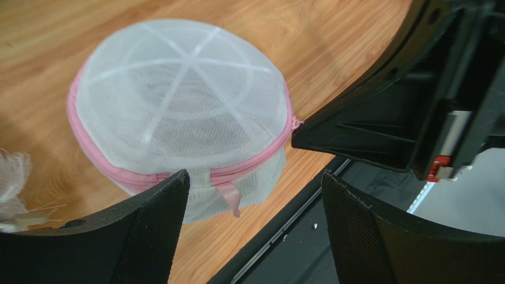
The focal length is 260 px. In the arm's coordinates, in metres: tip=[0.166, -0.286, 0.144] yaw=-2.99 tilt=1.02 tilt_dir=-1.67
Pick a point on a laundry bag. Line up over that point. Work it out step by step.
Laundry bag: pixel (179, 103)
Where the gripper would land: (244, 176)
Offset right in the picture ≈ -0.041 m
Offset up in the picture ≈ 0.047 m
Picture right, in the arm's axes = (cos(yaw), sin(yaw)) = (cos(-2.99), sin(-2.99)) = (-0.989, -0.151)
Picture up, in the arm's axes = (-sin(yaw), cos(yaw)) = (0.151, -0.989)
Move = offset right × picture right + offset up × picture up = -0.041 × (-0.989, -0.151) + 0.047 × (0.151, -0.989) = (0.048, -0.040) m
New position = tip + move = (0.166, -0.286) + (0.048, -0.040) = (0.214, -0.326) m
Length of the move = √(0.048² + (-0.040)²) = 0.062 m
Already lined up (within 0.02 m)? 0.062 ≥ 0.02, so no
